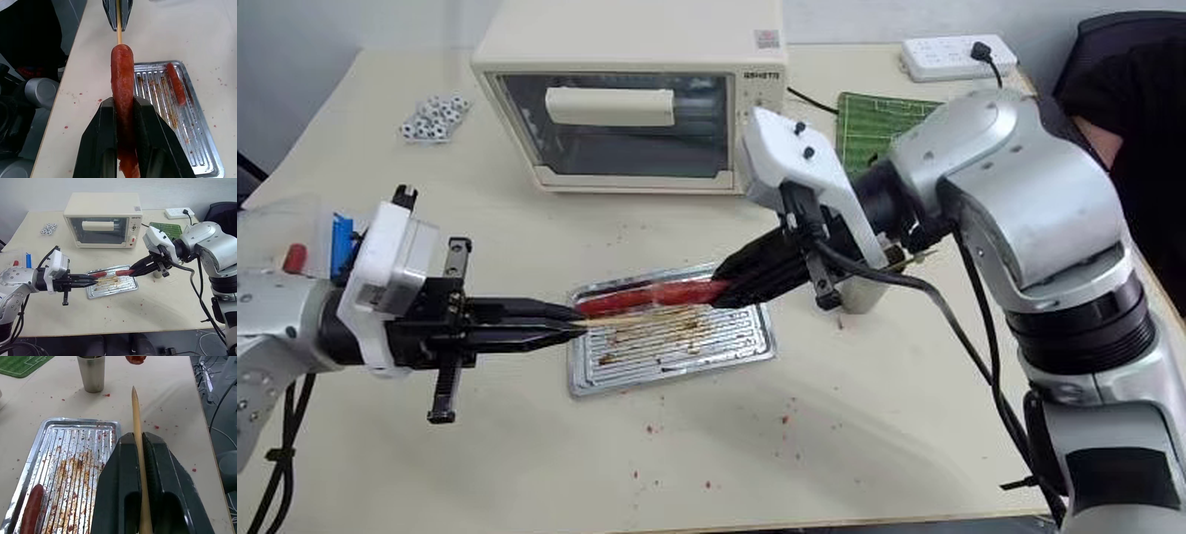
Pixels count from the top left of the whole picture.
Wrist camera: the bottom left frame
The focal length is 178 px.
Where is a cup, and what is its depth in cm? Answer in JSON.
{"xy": [90, 369], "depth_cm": 34.3}
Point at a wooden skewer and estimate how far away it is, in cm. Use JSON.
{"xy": [135, 415], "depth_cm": 11.1}
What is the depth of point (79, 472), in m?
0.246
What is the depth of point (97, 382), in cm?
37.2
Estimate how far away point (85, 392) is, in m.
0.387
